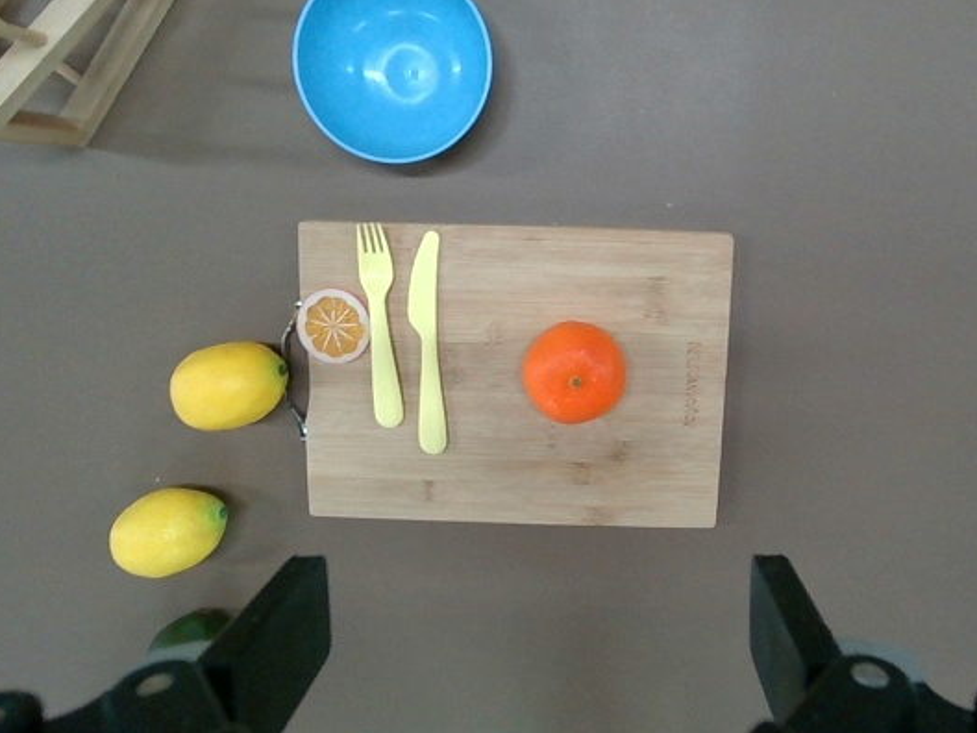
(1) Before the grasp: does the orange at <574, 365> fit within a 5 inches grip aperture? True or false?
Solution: True
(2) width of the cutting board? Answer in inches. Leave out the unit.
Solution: 12.7
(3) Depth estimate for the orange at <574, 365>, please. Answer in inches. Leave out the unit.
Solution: 19.6
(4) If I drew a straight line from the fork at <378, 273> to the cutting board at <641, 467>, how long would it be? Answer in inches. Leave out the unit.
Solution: 10.0
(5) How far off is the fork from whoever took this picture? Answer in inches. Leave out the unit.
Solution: 21.2
